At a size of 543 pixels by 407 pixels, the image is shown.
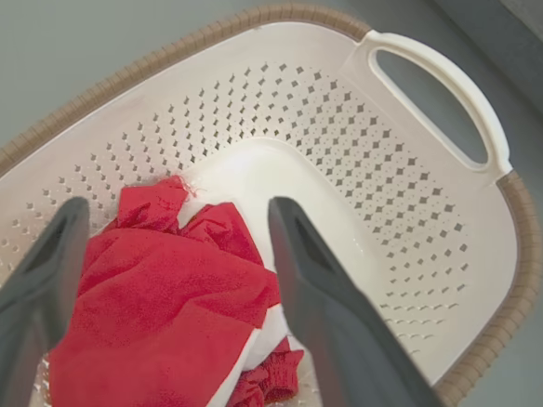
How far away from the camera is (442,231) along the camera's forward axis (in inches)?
13.14

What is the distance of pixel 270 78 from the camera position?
35.1cm

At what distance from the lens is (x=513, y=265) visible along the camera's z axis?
27.7cm

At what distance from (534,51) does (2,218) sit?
1.356 feet

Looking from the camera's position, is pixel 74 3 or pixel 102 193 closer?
pixel 102 193

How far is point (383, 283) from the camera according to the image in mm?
373

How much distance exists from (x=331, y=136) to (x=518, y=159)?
21.6 cm

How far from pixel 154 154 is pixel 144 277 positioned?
3.76 inches

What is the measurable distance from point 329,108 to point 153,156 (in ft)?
0.457

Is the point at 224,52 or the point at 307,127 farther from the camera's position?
the point at 307,127

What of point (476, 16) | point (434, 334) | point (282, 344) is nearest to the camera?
point (434, 334)

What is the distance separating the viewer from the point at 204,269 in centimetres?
33.0

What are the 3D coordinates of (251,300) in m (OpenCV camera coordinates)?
(-0.014, 0.068, 0.324)

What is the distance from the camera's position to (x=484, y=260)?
0.972 feet

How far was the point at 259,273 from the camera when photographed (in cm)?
34.3

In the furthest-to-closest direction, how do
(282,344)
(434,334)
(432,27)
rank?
(432,27) > (282,344) > (434,334)

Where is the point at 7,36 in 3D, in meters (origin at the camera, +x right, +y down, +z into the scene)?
(-0.257, -0.166, 0.403)

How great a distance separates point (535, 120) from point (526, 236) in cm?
26.7

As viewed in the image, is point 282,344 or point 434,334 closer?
point 434,334

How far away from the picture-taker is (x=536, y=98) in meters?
0.433

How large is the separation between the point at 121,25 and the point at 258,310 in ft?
1.023

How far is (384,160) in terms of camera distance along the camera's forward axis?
1.158 feet

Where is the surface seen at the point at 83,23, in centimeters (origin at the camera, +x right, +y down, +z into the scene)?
(-18.7, -18.2, 42.6)
